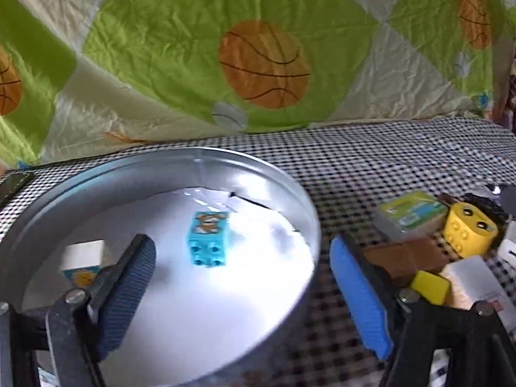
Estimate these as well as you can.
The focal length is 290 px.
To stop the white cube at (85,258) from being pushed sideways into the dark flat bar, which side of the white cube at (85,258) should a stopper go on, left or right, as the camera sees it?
left

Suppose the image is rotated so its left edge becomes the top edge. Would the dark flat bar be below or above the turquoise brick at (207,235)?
above

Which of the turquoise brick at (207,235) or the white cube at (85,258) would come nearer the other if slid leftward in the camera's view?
the turquoise brick

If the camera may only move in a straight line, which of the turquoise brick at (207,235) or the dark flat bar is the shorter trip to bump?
the turquoise brick

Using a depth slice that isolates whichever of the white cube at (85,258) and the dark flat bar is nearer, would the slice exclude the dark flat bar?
yes

